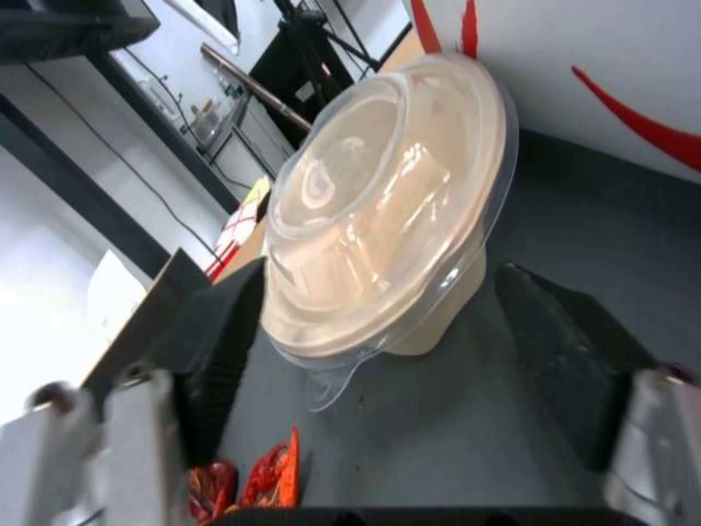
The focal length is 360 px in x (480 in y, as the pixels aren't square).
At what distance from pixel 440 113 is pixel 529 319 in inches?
3.21

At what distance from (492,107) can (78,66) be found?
119.3 cm

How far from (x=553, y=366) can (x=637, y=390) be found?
2.5 centimetres

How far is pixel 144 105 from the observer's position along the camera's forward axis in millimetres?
1076

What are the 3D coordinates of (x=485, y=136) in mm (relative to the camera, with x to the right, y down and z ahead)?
(53, -39, 141)

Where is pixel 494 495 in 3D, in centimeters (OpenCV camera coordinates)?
(5.4, 6.5, 13.3)

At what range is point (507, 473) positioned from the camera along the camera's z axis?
13.4 cm

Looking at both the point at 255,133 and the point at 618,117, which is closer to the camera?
the point at 618,117

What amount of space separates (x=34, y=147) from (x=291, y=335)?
0.689m

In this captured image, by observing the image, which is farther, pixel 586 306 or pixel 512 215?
pixel 512 215

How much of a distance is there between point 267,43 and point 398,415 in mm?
2616

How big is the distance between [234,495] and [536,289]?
0.228 m

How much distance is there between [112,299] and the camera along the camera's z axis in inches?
21.35

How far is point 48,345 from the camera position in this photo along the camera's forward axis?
568 millimetres

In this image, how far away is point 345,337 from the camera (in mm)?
143

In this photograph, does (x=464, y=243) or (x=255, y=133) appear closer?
(x=464, y=243)

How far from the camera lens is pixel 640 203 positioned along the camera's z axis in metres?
0.147

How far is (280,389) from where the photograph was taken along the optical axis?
0.283m

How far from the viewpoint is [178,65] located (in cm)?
228.5

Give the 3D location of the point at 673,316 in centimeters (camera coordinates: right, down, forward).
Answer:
(11.0, 1.3, 12.0)

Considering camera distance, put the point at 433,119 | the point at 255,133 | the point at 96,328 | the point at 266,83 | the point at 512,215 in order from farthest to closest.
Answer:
the point at 266,83
the point at 255,133
the point at 96,328
the point at 512,215
the point at 433,119

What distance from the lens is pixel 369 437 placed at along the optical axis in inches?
7.53

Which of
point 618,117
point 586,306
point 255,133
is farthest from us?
point 255,133
